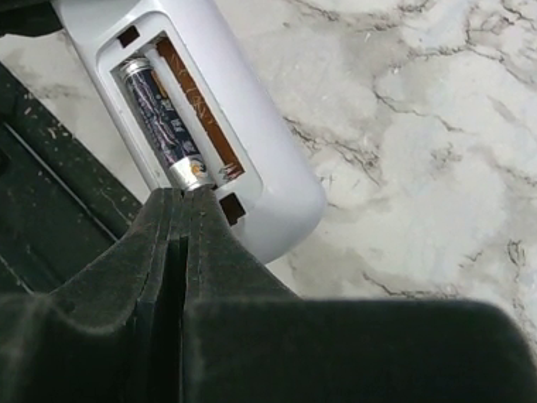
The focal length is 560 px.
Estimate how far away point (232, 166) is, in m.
0.150
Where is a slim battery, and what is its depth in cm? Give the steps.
Position in the image: (166, 130)
Endpoints: (147, 135), (178, 117)
Apparent span = √((178 − 147)² + (135 − 117)²) = 36 px
Actual span ≈ 1.0 cm
Depth = focal length × actual span ÷ apparent span = 560 × 1.0 ÷ 36 = 15.6 cm
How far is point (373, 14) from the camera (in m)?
0.347
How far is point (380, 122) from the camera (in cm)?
33.0
